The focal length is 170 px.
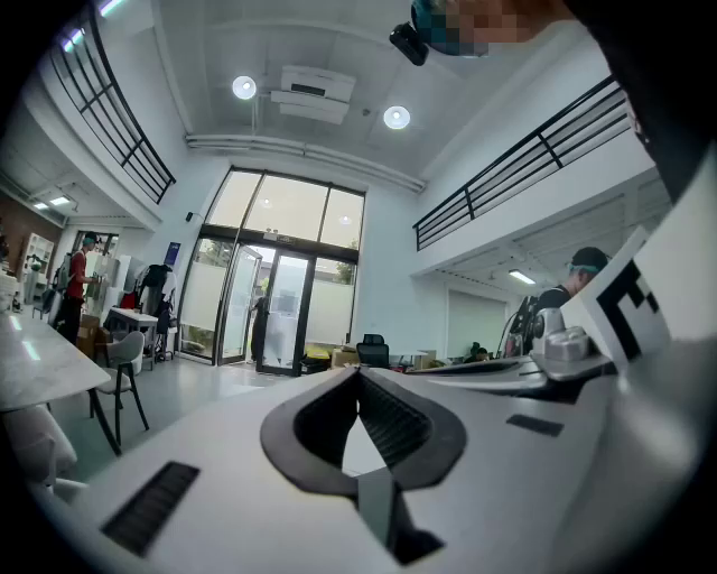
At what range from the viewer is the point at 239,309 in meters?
2.858

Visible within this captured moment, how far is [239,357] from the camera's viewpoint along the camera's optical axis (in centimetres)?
269.7

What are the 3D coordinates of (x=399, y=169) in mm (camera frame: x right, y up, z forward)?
(1077, 2949, 3756)

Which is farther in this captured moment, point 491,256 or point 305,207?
point 305,207

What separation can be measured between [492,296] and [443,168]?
13.643ft

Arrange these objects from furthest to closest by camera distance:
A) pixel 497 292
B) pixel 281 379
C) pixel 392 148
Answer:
1. pixel 497 292
2. pixel 392 148
3. pixel 281 379

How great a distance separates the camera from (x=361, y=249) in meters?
3.657

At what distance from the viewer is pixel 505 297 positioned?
4.916 m

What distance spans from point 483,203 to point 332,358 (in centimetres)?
365.3

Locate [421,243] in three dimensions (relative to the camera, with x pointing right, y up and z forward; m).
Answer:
(1.519, 0.976, 3.769)

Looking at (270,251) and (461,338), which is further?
(461,338)

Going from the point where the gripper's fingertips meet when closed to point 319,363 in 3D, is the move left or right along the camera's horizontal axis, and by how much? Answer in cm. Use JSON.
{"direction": "left", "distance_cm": 67.0}

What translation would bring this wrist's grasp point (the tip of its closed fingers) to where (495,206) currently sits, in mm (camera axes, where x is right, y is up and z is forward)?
(2014, 1200, 1816)

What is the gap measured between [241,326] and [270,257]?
4.909 feet

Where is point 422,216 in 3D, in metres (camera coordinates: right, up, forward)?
(1.641, 1.708, 3.894)

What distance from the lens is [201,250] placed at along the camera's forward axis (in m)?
2.781

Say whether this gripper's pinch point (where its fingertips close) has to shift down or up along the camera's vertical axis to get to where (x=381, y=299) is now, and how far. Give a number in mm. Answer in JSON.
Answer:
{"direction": "down", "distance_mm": 249}

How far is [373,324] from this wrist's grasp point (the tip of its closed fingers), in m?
3.288

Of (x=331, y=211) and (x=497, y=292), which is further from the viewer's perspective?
(x=497, y=292)

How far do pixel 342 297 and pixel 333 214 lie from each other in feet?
6.462

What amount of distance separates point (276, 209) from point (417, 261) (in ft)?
11.178

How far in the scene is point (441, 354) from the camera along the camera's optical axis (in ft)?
11.961

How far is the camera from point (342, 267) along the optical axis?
3.648 meters

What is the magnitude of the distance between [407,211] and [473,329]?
3778mm

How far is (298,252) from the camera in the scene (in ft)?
11.136

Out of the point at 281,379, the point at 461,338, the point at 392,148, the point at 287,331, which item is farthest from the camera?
the point at 461,338

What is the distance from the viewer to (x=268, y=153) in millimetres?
3105
